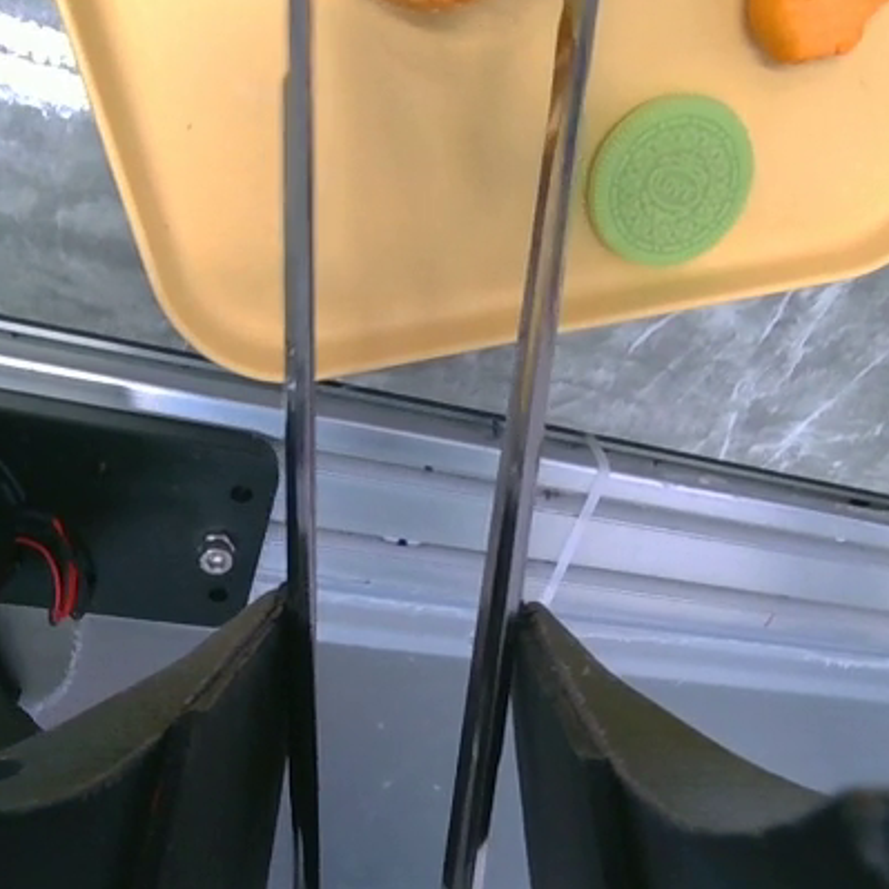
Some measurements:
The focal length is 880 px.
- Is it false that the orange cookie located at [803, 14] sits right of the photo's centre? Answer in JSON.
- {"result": "no"}
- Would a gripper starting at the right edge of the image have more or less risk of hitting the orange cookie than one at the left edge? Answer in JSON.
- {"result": "more"}
